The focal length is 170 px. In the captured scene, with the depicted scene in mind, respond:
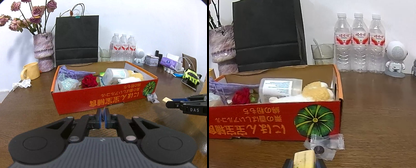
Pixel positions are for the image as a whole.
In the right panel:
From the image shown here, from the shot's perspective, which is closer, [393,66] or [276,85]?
[276,85]

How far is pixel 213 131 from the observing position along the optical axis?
10.44 inches

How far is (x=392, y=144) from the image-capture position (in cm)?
23.4

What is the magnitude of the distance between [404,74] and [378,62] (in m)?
0.126

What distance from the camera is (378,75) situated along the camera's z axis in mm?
594

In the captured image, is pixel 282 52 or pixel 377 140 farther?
pixel 282 52

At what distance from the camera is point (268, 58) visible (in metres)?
0.601

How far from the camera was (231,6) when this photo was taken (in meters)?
0.664

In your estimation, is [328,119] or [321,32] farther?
[321,32]

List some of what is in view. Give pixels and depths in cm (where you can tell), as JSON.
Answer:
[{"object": "clear plastic packet", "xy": [324, 143]}, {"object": "red cardboard box", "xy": [258, 125], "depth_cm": 25.1}, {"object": "yellow eraser block", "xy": [304, 164], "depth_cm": 12.7}, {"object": "plush toy", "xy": [317, 93], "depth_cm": 29.3}]

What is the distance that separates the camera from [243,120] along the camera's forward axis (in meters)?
0.250

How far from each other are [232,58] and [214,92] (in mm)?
327

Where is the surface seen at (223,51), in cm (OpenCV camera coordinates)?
(-35.0, -14.8, 61.6)

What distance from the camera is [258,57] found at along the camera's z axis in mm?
607

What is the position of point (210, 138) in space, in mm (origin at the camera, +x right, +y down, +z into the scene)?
(-201, 98, 276)

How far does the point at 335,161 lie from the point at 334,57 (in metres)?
0.473

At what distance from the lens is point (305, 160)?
133mm

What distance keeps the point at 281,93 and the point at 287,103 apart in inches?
3.50
